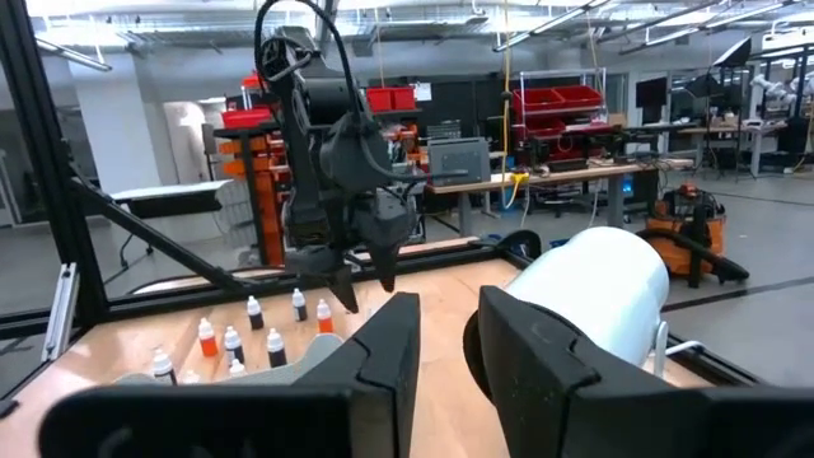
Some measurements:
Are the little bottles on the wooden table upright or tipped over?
Upright
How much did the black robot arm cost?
Can't tell from the photo
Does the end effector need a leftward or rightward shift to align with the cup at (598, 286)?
Right
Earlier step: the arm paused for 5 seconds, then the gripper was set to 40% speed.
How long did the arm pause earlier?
The arm paused for 5 seconds.
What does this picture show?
A gripper's dark jaws are near a white cylindrical container over a wooden table with small bottles, with a black robot arm and a workshop behind.
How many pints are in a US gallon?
8 pints
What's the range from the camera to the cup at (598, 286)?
About 25.6 cm
